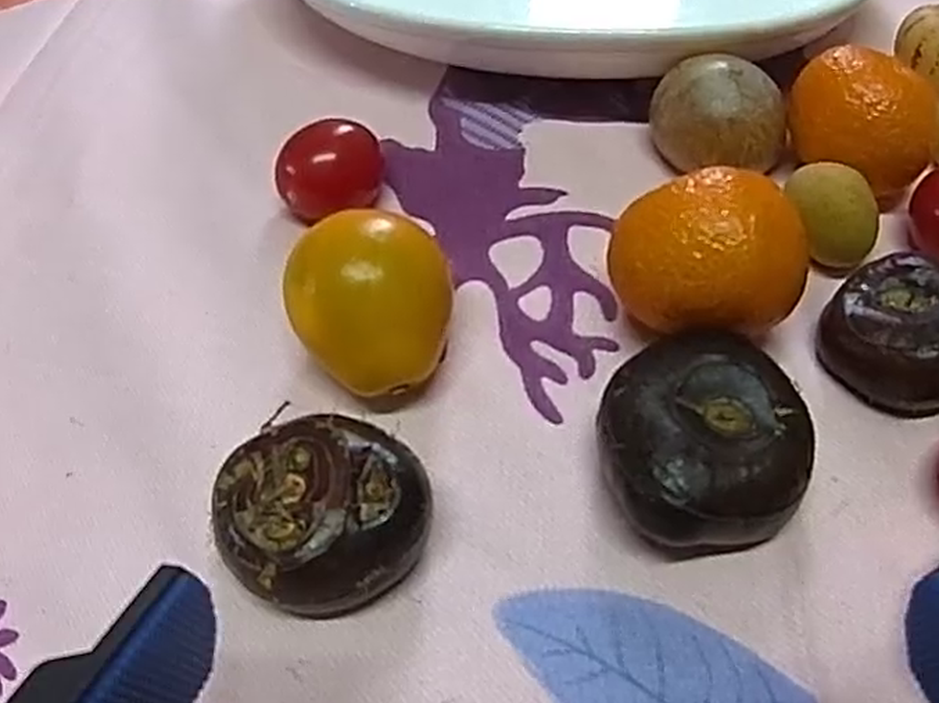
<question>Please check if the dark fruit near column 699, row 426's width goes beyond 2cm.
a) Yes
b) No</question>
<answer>a</answer>
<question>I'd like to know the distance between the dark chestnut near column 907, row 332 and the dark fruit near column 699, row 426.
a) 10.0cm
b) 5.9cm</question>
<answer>b</answer>
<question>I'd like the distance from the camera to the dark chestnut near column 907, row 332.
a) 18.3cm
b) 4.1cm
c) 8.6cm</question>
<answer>a</answer>
